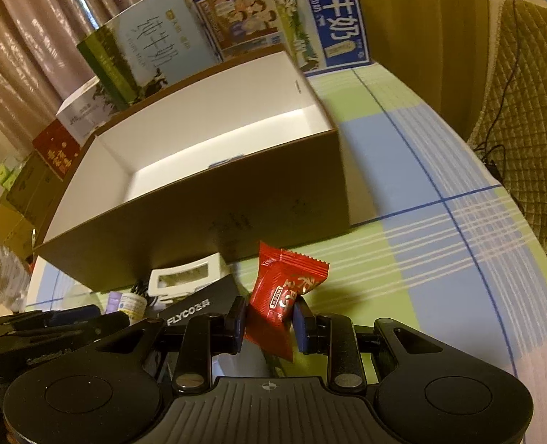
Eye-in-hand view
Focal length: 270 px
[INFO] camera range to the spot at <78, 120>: 41 cm.
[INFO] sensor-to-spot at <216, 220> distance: 22 cm.
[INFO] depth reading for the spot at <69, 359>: 5 cm.
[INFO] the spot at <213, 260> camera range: 25 cm.
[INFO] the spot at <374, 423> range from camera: 4 cm.
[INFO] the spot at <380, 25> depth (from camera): 46 cm.
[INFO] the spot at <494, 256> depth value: 19 cm.
